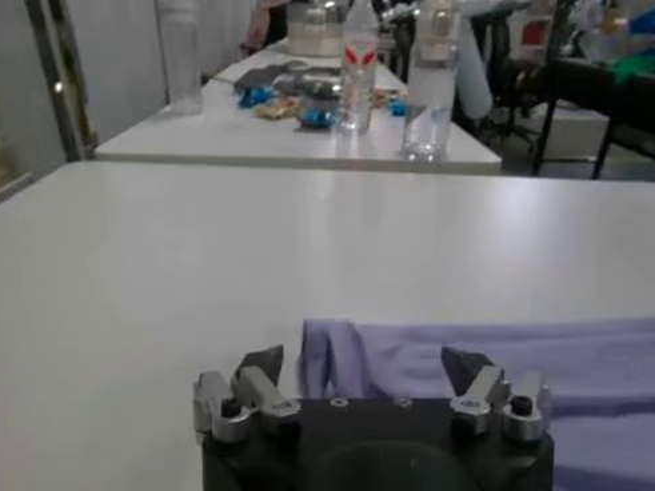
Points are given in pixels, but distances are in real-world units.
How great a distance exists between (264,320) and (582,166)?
3617 mm

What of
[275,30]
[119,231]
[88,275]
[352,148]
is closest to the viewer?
[88,275]

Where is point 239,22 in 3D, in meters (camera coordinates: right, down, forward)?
(-0.939, -2.377, 4.720)

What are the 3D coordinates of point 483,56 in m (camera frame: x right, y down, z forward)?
(1.268, -1.531, 3.559)

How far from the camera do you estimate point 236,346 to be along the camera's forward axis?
0.902 ft

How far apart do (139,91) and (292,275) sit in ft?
8.155

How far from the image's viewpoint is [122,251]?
14.75 inches

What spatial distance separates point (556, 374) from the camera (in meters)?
0.269

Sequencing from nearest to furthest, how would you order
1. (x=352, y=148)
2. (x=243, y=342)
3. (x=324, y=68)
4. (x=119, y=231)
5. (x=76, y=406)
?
(x=76, y=406)
(x=243, y=342)
(x=119, y=231)
(x=352, y=148)
(x=324, y=68)

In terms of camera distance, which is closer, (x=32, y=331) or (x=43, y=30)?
(x=32, y=331)

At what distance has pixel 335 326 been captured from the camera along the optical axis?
28.2cm

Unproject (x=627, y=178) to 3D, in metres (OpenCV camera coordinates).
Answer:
(2.101, -0.471, 3.026)

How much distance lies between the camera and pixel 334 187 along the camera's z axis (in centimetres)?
52.2

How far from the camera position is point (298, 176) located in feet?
1.807

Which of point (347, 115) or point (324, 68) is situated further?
point (324, 68)

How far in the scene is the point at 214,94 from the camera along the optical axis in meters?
1.061

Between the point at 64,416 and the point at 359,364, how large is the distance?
0.532ft

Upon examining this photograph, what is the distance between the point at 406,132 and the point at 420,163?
0.067 metres

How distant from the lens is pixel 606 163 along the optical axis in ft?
10.911

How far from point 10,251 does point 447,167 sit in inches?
20.55

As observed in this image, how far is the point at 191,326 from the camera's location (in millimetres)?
291

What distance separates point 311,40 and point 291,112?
4.209 ft

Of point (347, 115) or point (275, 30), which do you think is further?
point (275, 30)
